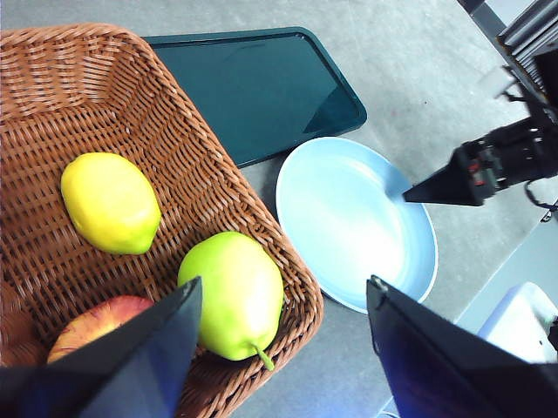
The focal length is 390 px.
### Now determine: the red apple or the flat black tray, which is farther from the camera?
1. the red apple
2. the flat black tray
2

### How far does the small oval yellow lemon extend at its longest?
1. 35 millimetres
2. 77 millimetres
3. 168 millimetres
2

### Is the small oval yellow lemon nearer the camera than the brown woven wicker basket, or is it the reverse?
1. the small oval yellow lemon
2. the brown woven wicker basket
1

